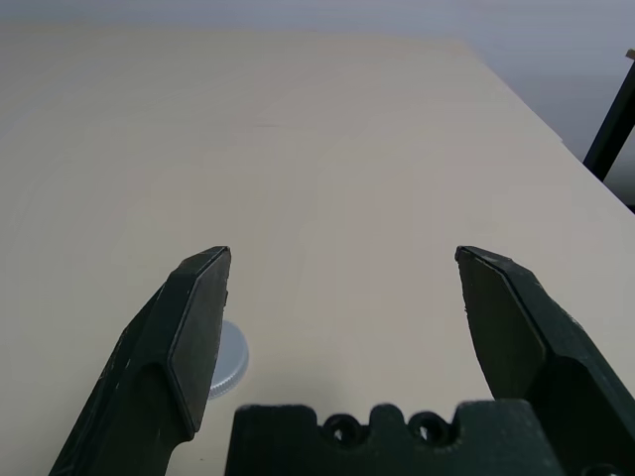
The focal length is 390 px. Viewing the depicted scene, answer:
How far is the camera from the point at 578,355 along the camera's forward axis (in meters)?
0.07

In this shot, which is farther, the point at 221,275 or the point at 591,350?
the point at 221,275

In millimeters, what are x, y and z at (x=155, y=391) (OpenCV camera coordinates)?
(-31, 30, 76)

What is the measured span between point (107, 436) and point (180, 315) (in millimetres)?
27

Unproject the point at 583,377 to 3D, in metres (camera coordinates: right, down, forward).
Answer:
(0.049, 0.025, 0.070)

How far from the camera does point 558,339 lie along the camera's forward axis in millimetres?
76

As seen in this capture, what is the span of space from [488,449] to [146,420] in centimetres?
6.0

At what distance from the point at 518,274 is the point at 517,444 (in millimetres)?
50

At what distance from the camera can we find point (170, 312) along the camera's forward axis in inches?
3.38

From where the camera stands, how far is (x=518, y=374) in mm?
84

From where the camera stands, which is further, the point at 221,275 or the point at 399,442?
the point at 221,275

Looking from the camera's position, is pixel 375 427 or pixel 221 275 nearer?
pixel 375 427

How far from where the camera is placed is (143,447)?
73 millimetres

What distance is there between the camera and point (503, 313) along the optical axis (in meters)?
0.09

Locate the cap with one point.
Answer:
(225, 357)

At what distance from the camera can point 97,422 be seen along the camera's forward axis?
0.06 m

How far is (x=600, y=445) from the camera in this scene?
0.218 feet
